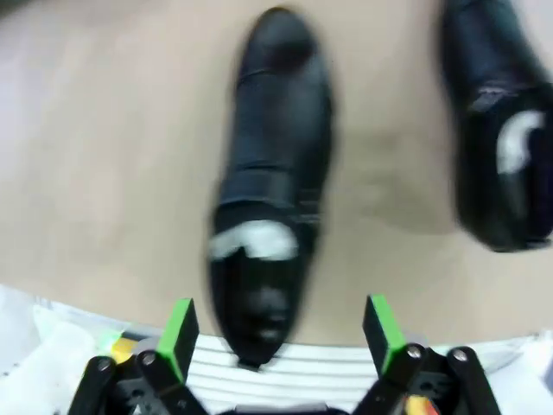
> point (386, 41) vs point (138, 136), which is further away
point (138, 136)
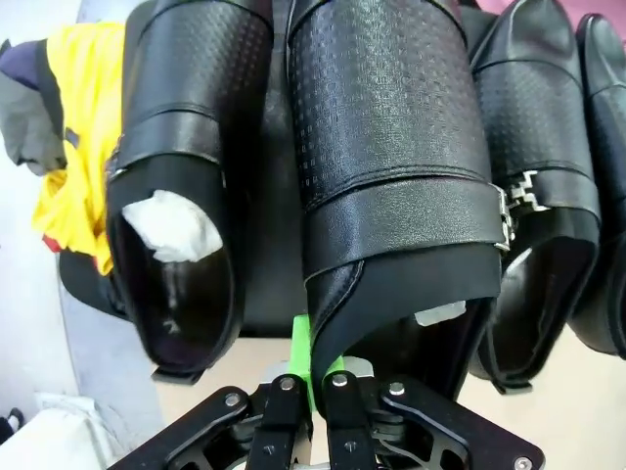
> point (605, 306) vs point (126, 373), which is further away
point (126, 373)
